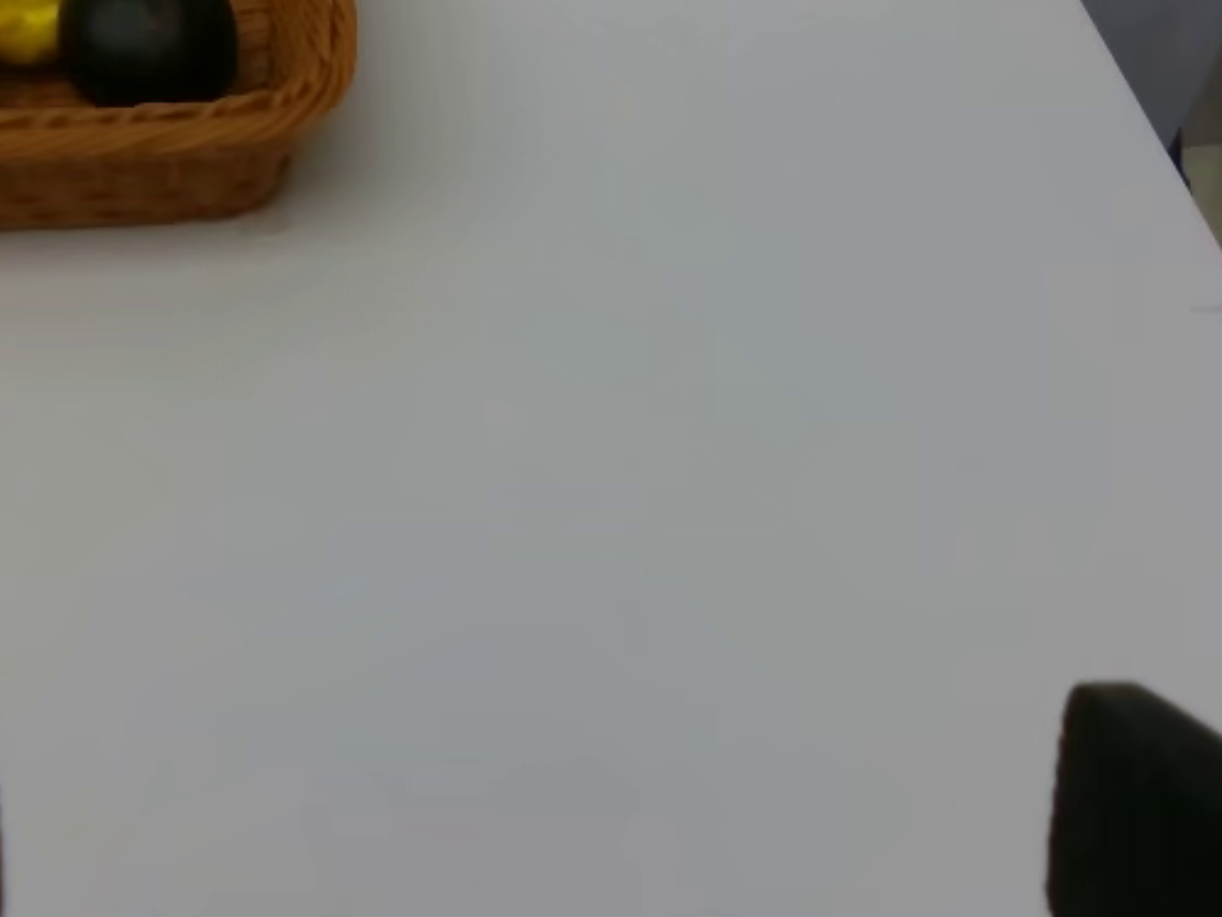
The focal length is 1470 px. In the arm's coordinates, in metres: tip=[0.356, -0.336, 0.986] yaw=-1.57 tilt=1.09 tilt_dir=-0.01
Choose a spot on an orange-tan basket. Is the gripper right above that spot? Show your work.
Orange-tan basket: pixel (196, 162)
Spot straight below the gripper: below the picture
Gap right in the picture ≈ -0.094 m
Gap up in the picture ≈ 0.325 m
Picture right, in the arm's axes = (cos(yaw), sin(yaw)) = (cos(-1.57), sin(-1.57)) = (0.001, -1.000)
Picture up, in the arm's axes = (-sin(yaw), cos(yaw)) = (1.000, 0.001)
Move = gap right × picture right + gap up × picture up = -0.094 × (0.001, -1.000) + 0.325 × (1.000, 0.001) = (0.325, 0.094) m
Goal = tip + move = (0.356, -0.336) + (0.325, 0.094) = (0.681, -0.242) m
Length of the move = √(0.325² + 0.094²) = 0.338 m
Lined up (within 0.02 m)? 0.338 ≥ 0.02, so no
